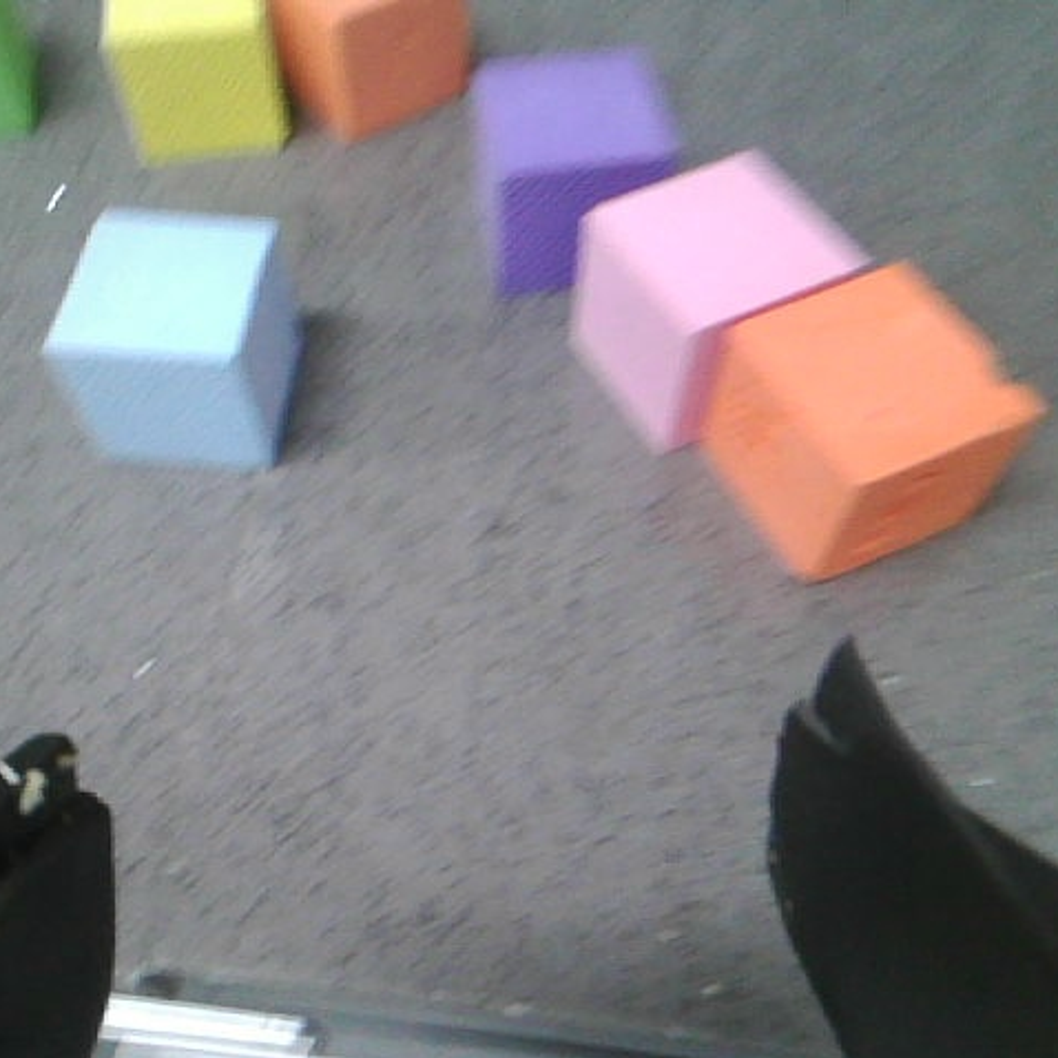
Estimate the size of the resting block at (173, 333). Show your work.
Real size ≈ 8.1 cm
Endpoints: (165, 460), (181, 215)
Size in the image = √((181 − 165)² + (460 − 215)²) = 246 px
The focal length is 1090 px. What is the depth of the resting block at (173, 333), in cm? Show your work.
Distance = focal length × real size ÷ size in the image = 1090 × 8.1 ÷ 246 = 35.9 cm
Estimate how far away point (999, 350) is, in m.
0.384
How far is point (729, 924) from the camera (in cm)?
28.4
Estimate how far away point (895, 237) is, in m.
0.416
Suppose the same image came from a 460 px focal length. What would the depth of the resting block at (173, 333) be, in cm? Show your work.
Distance = focal length × real size ÷ size in the image = 460 × 8.1 ÷ 246 = 15.1 cm
